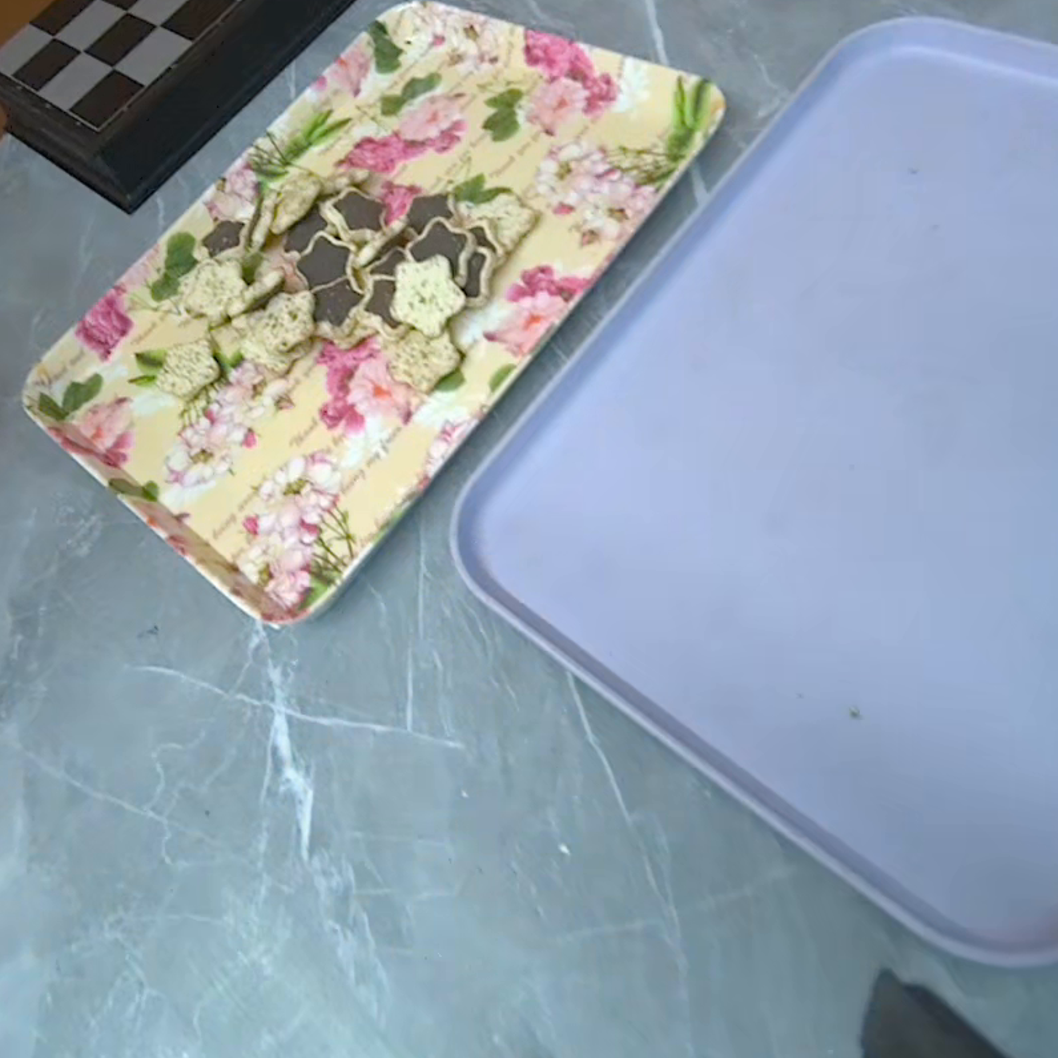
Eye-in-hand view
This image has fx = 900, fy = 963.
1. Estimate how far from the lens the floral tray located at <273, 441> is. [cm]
38.6 centimetres from the camera.
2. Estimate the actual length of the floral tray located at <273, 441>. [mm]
Maybe 296 millimetres.
